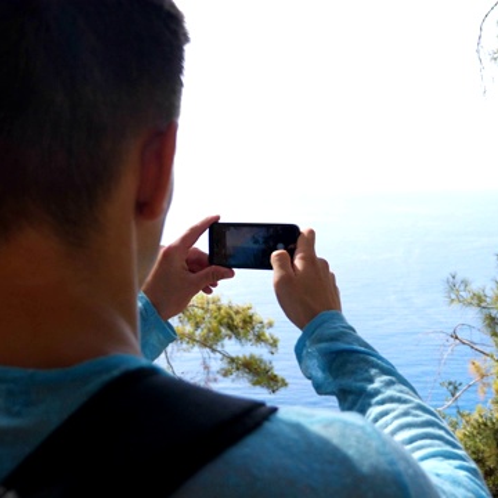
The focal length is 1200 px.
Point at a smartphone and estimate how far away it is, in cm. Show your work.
Position in the image: (249, 244)
Opposite edges: (209, 248), (296, 238)
Apparent size = √((296 − 209)² + (248 − 238)²) = 88 px
Physical size ≈ 13.0 cm
Depth = focal length × physical size ÷ apparent size = 1200 × 13.0 ÷ 88 = 177.3 cm
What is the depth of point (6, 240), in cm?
146.3
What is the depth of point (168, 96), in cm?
149.1
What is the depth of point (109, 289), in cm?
146.9
